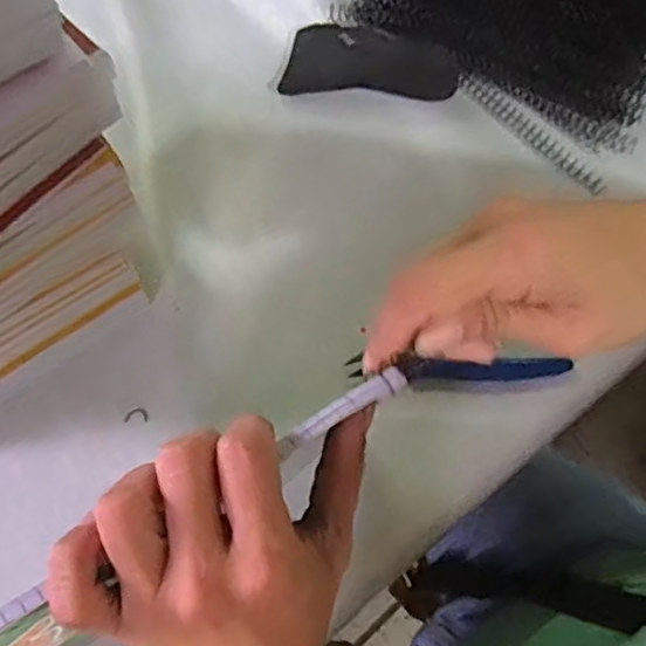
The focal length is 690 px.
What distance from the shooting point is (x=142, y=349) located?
16.13 inches

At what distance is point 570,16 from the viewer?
1.504ft

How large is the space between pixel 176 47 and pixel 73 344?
0.757ft

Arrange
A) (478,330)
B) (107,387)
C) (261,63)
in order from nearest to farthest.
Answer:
(478,330)
(107,387)
(261,63)

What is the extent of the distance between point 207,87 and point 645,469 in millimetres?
1073

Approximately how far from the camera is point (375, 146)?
1.487 feet

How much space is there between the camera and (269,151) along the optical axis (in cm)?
46.0

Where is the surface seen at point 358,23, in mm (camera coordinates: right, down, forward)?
(25, -210, 485)

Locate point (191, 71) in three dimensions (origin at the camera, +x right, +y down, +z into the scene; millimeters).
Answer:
(-93, -177, 488)

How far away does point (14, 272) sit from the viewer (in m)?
0.34

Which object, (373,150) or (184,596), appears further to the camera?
(373,150)

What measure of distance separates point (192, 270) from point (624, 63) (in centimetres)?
31.1

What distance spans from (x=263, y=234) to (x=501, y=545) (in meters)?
0.28

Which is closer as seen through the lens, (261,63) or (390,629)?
(261,63)

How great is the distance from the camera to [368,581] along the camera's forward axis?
0.37 meters

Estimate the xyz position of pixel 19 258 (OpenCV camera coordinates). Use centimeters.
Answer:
(-14.7, -3.1, 33.5)

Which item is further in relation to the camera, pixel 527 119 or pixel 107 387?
pixel 527 119

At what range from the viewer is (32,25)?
0.843ft

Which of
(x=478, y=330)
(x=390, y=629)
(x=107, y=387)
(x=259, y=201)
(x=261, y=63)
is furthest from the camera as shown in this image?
(x=390, y=629)

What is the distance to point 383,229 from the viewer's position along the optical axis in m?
0.43

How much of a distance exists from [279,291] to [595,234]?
0.699ft

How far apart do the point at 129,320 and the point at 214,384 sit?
69mm

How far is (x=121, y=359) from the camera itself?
0.41 metres
